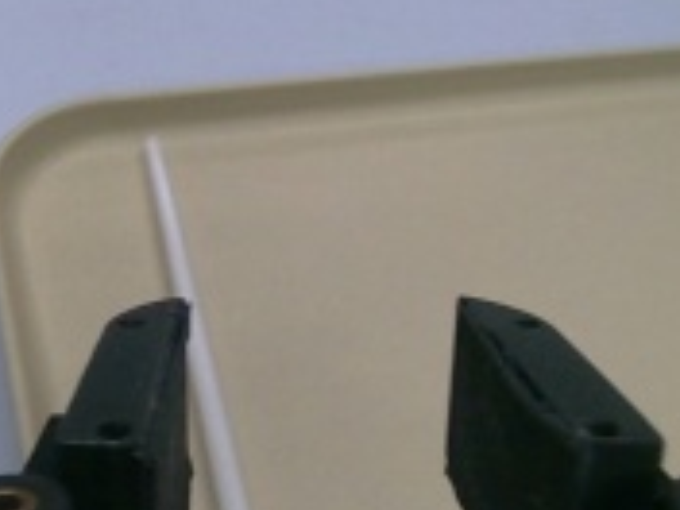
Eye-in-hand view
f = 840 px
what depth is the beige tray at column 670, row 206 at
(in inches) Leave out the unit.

10.2

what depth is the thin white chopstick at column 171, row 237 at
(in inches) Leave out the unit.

8.1

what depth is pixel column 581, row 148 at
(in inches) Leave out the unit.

10.5

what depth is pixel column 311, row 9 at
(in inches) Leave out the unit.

11.5

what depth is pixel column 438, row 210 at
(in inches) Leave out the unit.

9.3

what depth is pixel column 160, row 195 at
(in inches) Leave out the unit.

8.4

